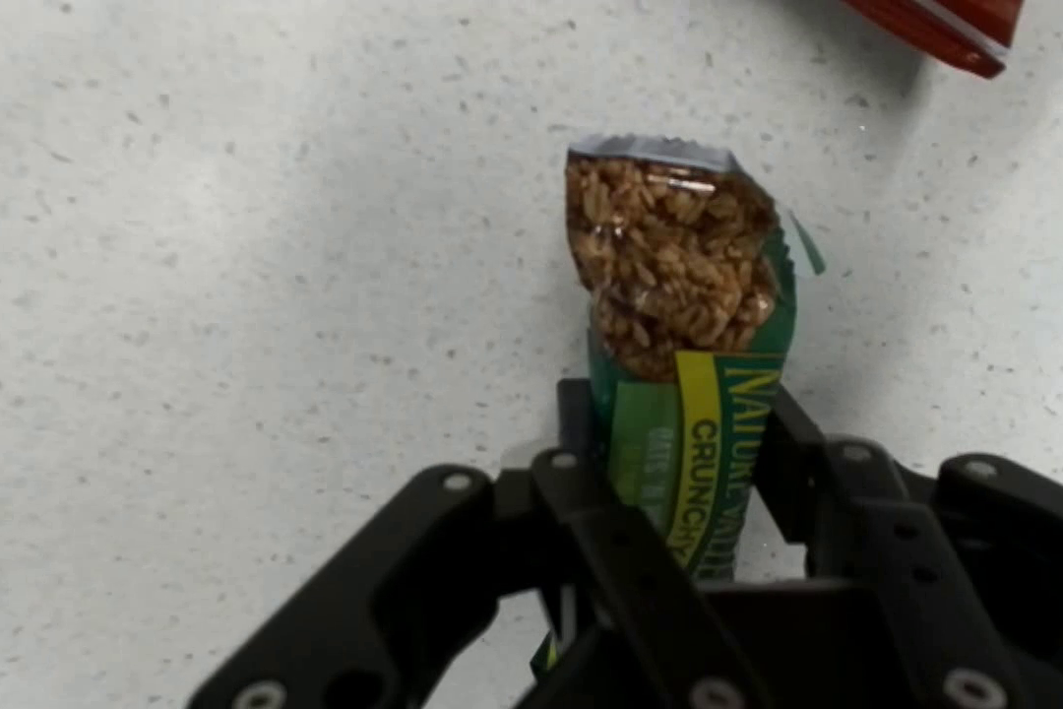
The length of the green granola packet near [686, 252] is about 81 mm.
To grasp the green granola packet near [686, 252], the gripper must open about 39 mm.
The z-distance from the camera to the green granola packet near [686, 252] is 132 mm.
